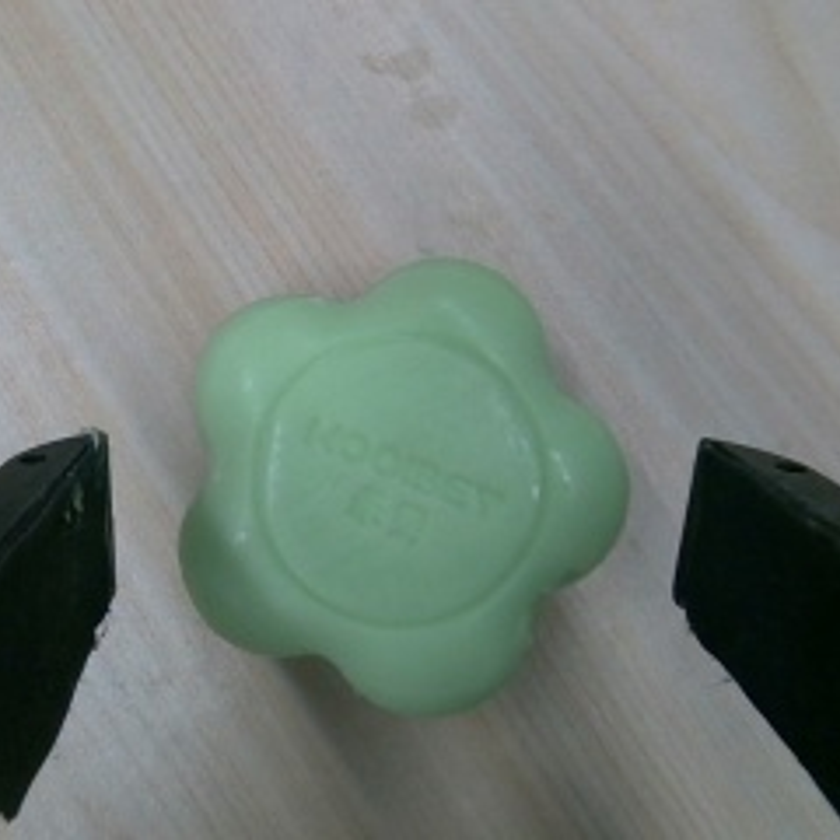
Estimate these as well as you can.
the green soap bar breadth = 5.9cm
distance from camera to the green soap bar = 9.9cm
